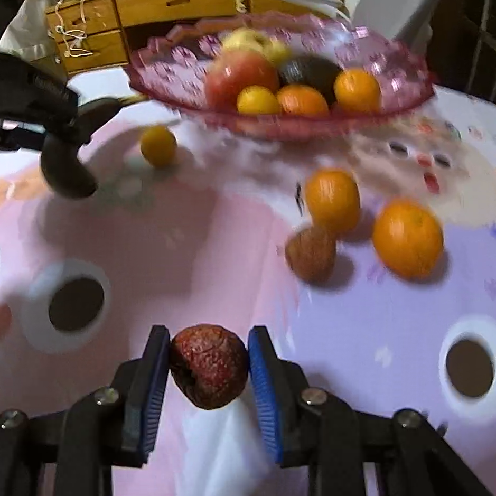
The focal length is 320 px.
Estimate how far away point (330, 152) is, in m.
0.247
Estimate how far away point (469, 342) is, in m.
0.140
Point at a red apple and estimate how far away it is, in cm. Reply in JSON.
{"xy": [240, 69], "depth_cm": 22.6}
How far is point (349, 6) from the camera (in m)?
0.670
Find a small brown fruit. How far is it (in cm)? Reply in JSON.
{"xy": [311, 250], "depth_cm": 16.3}
